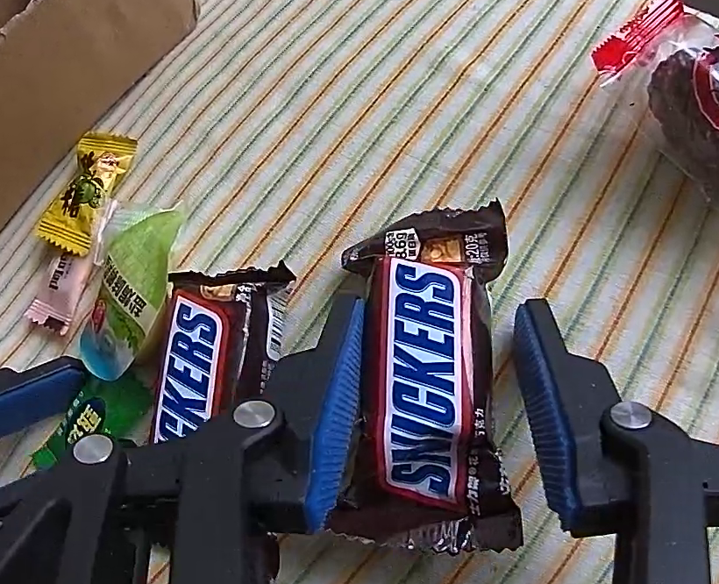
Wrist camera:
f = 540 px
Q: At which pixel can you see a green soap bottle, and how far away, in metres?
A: Not in the image
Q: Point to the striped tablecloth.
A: (695, 412)
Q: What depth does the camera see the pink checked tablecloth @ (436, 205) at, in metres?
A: Can't see any pink checked tablecloth
